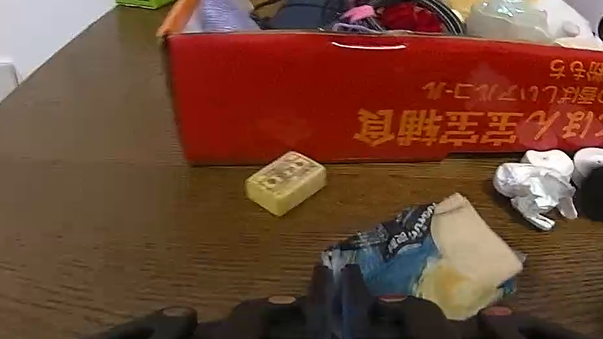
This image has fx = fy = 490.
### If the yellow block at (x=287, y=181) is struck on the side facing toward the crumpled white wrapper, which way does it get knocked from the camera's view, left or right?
left

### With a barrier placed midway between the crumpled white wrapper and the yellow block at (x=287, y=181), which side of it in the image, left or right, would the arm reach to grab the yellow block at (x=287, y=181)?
left

